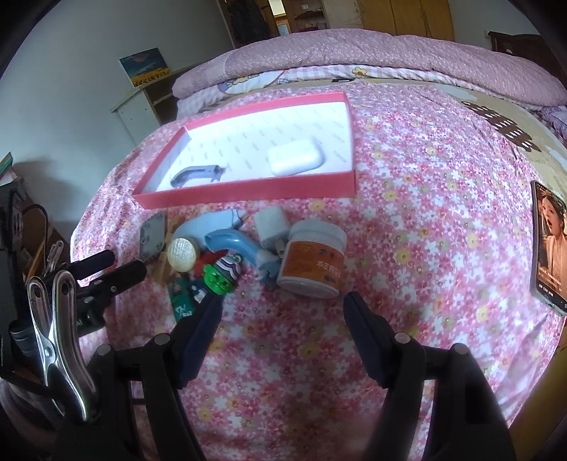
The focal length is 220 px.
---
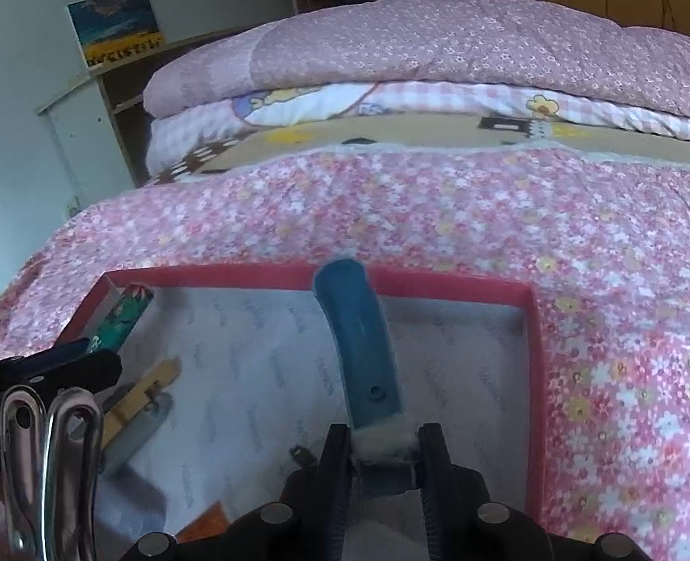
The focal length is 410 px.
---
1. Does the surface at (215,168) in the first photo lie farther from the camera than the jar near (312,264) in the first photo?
yep
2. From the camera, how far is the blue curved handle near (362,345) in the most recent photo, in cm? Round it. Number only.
12
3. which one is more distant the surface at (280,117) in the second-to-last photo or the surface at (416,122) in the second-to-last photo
surface at (280,117) in the second-to-last photo
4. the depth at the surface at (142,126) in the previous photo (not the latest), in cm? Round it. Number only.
114
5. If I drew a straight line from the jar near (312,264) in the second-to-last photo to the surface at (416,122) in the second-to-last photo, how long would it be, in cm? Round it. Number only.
26
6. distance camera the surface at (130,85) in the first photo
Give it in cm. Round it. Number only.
108
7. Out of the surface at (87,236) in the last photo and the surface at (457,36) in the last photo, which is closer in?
surface at (87,236) in the last photo
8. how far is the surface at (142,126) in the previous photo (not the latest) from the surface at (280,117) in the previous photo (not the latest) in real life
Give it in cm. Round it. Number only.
144
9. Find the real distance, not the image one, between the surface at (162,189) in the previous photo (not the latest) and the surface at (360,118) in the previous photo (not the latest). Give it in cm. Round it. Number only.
29
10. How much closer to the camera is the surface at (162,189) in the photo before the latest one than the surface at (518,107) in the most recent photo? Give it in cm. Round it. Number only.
27
